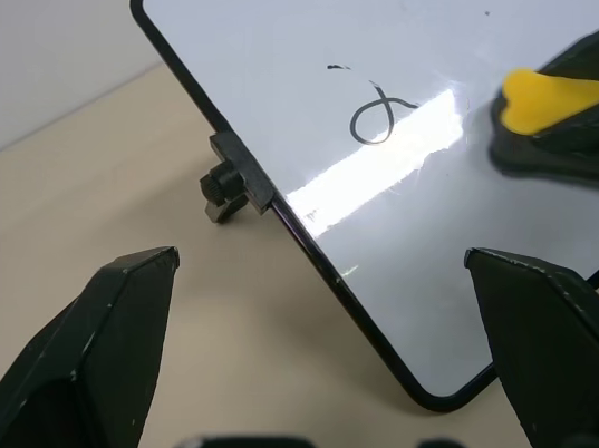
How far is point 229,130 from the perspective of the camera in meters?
0.161

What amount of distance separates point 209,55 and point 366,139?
6.8 centimetres

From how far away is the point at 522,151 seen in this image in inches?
6.03

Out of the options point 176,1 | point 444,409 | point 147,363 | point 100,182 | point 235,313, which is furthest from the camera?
point 100,182

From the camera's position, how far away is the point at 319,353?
0.603ft

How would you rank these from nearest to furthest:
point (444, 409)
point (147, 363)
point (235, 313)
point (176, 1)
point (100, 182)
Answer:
1. point (147, 363)
2. point (444, 409)
3. point (176, 1)
4. point (235, 313)
5. point (100, 182)

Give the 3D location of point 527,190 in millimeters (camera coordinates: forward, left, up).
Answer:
(166, -85, 13)

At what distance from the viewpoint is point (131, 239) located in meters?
0.257

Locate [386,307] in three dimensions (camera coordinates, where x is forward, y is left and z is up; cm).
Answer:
(15.0, -2.9, -2.8)

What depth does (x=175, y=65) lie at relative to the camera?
0.167 m

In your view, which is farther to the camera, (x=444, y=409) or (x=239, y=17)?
(x=239, y=17)

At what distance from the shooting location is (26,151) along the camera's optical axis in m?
0.340

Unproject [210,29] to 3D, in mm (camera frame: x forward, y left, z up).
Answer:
(170, 35, 76)

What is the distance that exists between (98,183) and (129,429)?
0.839ft

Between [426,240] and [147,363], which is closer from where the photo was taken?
[147,363]

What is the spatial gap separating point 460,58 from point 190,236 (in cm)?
16.2

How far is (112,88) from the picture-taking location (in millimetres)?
379

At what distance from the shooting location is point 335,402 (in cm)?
16.8

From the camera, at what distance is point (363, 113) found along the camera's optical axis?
0.550ft

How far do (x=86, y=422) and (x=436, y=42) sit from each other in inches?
6.99

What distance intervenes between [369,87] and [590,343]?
5.00 inches

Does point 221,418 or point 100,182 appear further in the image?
point 100,182

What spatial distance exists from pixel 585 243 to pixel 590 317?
111mm
